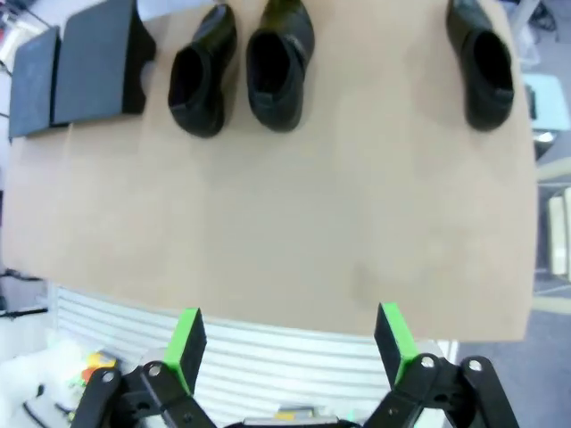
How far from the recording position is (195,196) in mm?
506

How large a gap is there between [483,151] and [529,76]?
2.379ft

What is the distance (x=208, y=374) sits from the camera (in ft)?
2.06

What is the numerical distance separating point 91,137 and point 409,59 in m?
0.62

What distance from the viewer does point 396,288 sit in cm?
42.7

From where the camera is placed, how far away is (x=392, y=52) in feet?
1.47

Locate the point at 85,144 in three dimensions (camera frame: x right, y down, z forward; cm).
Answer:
(-42.3, -16.2, 58.1)

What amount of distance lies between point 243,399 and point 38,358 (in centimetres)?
53.3

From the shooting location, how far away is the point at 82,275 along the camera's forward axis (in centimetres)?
56.1

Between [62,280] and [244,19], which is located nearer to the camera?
[244,19]

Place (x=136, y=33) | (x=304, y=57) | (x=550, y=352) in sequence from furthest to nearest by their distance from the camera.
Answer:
(x=550, y=352)
(x=136, y=33)
(x=304, y=57)

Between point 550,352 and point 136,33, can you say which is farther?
point 550,352

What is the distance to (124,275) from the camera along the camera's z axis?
53.3 cm

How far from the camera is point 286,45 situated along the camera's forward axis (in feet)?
1.29

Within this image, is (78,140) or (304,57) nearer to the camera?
(304,57)

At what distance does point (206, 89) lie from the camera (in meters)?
0.42

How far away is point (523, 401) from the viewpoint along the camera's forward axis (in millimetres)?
1066

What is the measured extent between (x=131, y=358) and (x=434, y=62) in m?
0.88

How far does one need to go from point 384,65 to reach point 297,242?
12.01 inches

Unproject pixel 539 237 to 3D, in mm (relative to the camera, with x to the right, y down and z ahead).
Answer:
(1115, 75, 1111)

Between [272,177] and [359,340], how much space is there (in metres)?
0.34

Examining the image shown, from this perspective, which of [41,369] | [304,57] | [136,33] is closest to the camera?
[304,57]

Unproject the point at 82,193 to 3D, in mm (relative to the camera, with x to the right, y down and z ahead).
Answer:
(-415, -54, 572)
